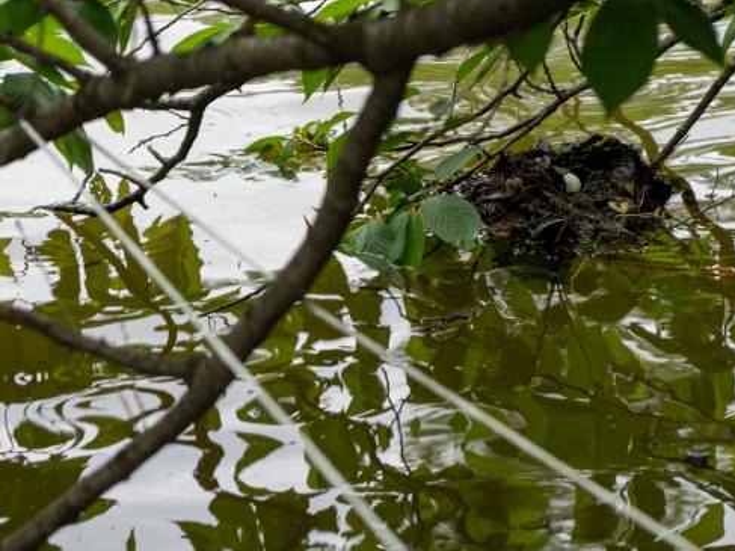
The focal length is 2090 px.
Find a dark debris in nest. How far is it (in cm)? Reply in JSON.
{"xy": [568, 198], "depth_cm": 360.3}
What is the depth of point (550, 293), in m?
3.266
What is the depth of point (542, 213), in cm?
355.5
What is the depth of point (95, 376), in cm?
299.1
